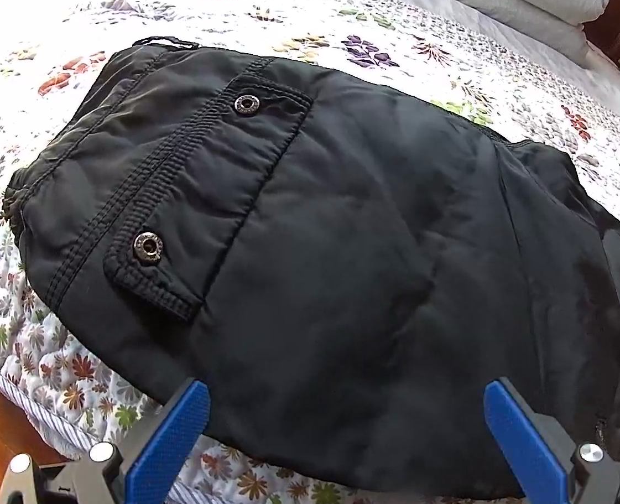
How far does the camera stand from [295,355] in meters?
0.12

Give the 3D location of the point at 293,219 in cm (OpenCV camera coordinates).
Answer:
(-0.7, -1.3, 13.5)

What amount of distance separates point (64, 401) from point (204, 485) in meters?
0.08

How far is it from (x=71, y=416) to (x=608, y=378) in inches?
11.64

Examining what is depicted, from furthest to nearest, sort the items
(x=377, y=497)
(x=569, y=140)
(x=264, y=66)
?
(x=569, y=140) → (x=264, y=66) → (x=377, y=497)

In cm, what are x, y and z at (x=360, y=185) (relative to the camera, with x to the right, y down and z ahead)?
(2.2, -3.0, 14.7)

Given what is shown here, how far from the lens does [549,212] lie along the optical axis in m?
0.17

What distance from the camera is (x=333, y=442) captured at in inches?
4.26

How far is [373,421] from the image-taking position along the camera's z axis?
11.3 centimetres

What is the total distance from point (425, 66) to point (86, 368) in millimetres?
442

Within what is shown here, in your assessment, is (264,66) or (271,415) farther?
(264,66)

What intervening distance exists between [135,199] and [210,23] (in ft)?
1.05

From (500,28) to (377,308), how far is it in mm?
955

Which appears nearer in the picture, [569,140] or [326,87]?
[326,87]

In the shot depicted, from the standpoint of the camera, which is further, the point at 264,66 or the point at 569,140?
the point at 569,140

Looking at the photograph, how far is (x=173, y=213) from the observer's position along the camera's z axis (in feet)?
0.41

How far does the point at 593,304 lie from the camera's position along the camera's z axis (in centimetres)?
14.7

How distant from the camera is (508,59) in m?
0.52

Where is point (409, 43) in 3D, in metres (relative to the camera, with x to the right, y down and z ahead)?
(0.127, -0.296, 0.399)

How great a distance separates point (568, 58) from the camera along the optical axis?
712 mm

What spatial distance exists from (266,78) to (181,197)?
8.5cm

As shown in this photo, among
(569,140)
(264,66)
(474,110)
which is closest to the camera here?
(264,66)

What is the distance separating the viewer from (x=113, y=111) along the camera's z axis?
14.5 cm
